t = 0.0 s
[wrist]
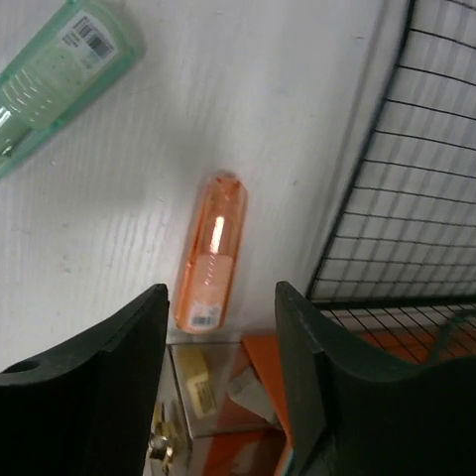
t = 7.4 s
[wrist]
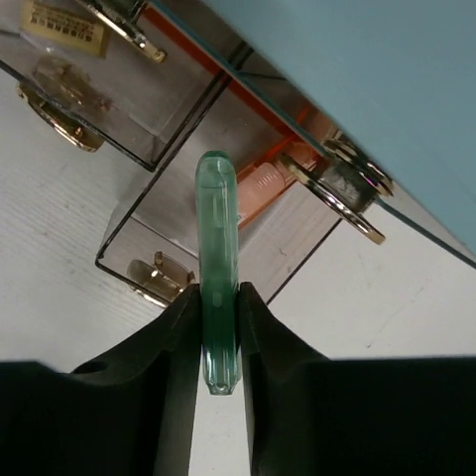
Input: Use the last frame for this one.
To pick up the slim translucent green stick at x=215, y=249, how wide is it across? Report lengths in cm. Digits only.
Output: 1.3
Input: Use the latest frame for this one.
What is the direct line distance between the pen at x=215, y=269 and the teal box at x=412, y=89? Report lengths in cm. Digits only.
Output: 7.8
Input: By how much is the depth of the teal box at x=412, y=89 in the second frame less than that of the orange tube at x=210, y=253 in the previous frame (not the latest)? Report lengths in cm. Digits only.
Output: 11.3
